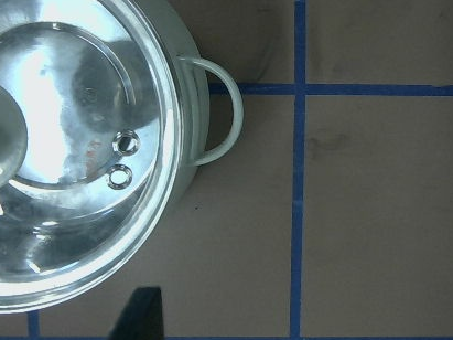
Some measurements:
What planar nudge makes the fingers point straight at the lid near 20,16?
20.7 cm left and 10.4 cm up, roughly.
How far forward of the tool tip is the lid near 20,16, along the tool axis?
Around 23.7 cm to go.
